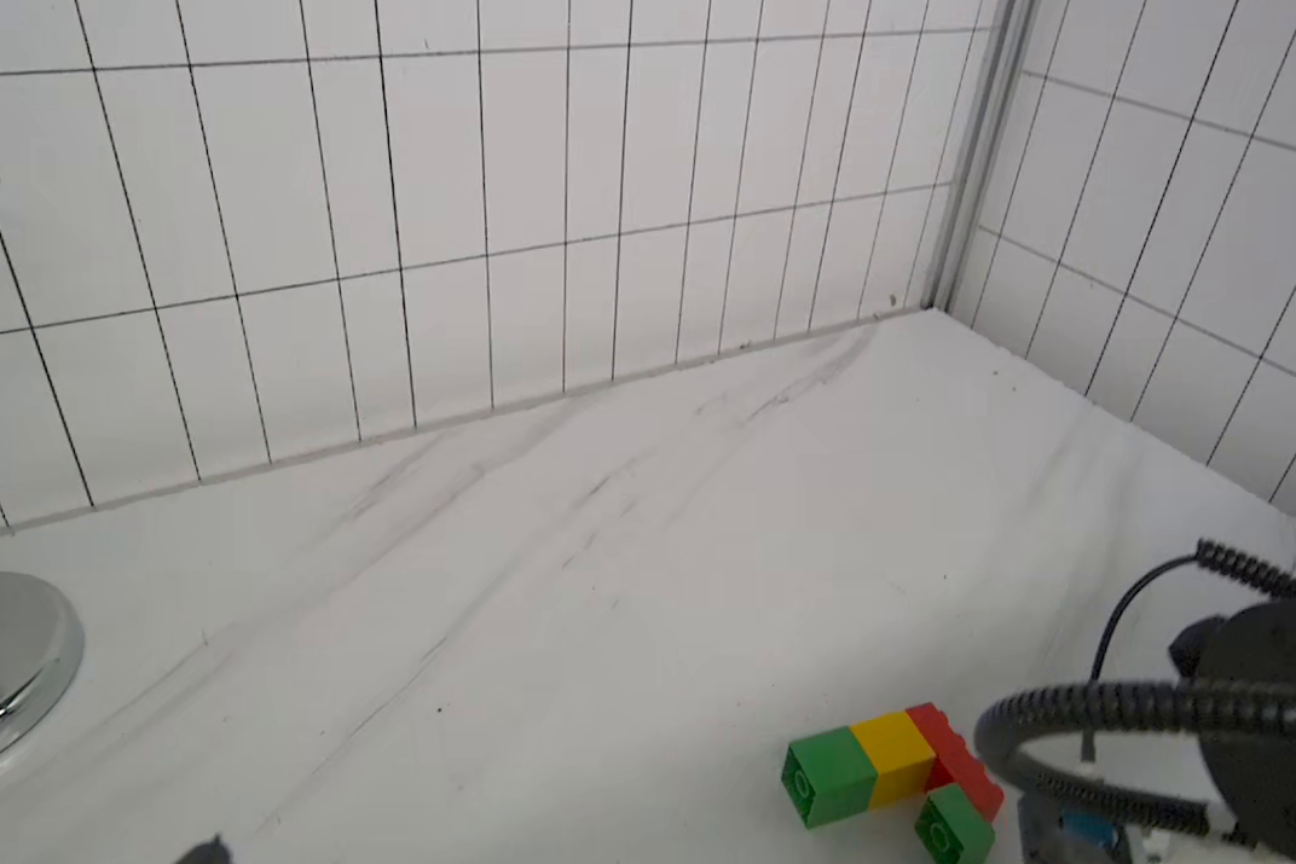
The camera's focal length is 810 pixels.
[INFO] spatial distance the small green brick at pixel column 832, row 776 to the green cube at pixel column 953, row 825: 6.1 centimetres
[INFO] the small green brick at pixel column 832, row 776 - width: 4.6 centimetres
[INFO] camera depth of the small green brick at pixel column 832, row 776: 43.3 centimetres
